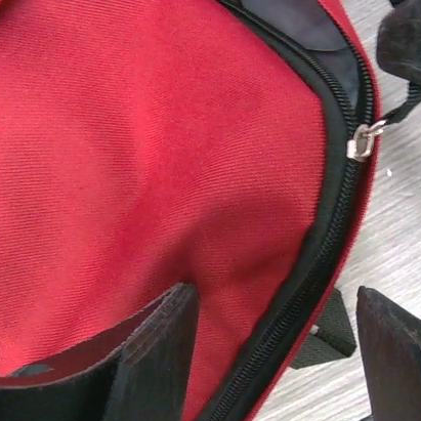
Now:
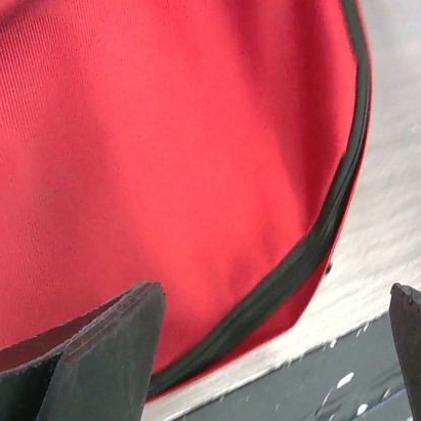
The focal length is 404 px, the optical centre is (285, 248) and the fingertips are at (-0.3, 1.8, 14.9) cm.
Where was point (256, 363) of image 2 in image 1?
[356, 405]
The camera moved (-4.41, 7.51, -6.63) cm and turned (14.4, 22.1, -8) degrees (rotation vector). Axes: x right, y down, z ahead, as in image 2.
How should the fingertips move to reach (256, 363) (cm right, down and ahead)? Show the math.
Same point in image 1: (356, 405)
Lens distortion: small
With the camera's turn undone = (356, 405) rotated by (-14.4, -22.1, 8) degrees = (162, 541)
Parallax in y = 541 - 363 = 178 px
Pixels from centre = 541 - 248 = 293 px
Depth = (focal length * move down - pixels from centre * move ahead) / parallax = (404 * 7.51 - 293 * (-6.63)) / 178 = (3034.04 - (-1942.59)) / 178 = 4976.63 / 178 = 28.0 cm
Right of the camera = (x - centre x) * depth / focal length = (256 - 285) * 28.0 / 404 = -2.0 cm
Down from the camera = (y - centre y) * depth / focal length = (363 - 248) * 28.0 / 404 = 8.0 cm
Offset = (right, down, depth) - fingertips = (-2.0, 8.0, 28.0) - (-0.3, 1.8, 14.9) = (-1.7, 6.2, 13.1) cm
Between the fingers? no
